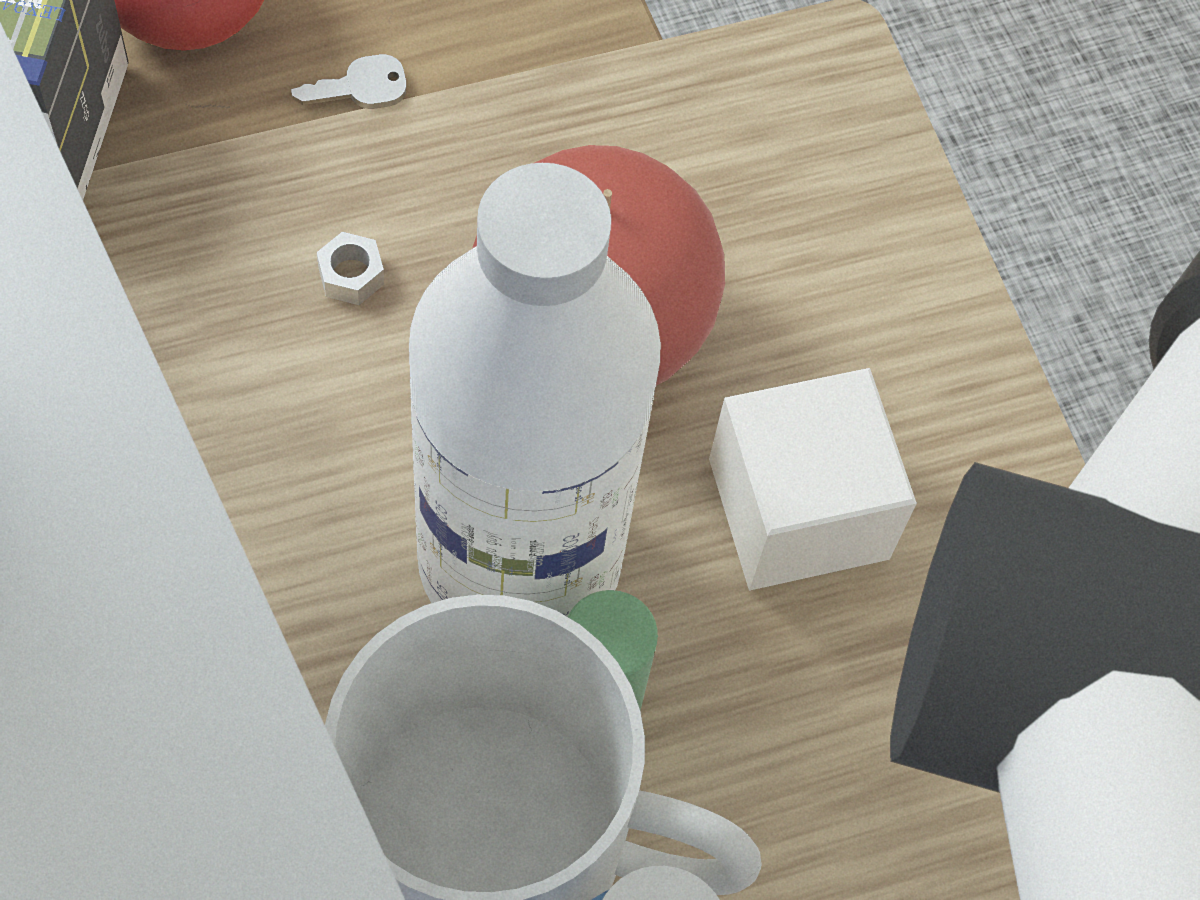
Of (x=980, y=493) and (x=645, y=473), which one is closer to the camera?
(x=980, y=493)

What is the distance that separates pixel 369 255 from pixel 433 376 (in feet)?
0.577

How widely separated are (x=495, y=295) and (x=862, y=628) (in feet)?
0.692

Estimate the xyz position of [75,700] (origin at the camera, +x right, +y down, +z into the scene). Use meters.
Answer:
(-0.067, 0.032, 0.276)

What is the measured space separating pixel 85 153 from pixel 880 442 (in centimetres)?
27.3

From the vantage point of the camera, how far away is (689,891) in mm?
481

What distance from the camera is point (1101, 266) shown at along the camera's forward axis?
1802mm

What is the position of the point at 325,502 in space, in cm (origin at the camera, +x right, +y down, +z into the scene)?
(-8.5, 1.6, 66.5)

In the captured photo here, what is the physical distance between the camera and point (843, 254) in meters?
0.714

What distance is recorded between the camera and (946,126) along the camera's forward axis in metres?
1.853

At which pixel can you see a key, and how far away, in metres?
(360, 84), 0.727 metres

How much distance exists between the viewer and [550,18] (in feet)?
2.461

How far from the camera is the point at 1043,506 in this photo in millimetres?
346

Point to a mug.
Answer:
[510,760]

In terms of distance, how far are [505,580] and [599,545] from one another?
0.028m

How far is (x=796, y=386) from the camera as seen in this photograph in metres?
0.641

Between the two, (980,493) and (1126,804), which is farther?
(980,493)

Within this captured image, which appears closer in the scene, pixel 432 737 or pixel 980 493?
pixel 980 493

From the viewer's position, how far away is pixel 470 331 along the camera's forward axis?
0.509 m
